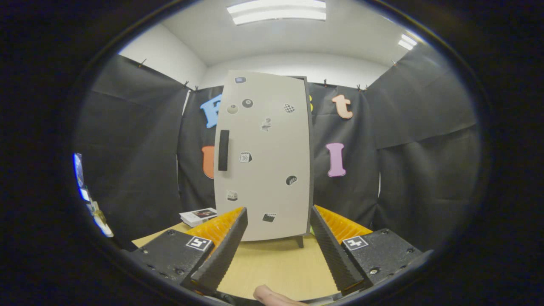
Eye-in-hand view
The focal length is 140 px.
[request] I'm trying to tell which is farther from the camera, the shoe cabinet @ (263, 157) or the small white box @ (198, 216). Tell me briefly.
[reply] the small white box
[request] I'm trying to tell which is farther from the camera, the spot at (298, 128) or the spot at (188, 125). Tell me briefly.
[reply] the spot at (188, 125)
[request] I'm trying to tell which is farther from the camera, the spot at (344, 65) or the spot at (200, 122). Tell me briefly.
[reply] the spot at (344, 65)
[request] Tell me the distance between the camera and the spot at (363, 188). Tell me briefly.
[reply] Somewhere near 103.8cm.
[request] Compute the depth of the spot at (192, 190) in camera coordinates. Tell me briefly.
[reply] Approximately 98.2cm.
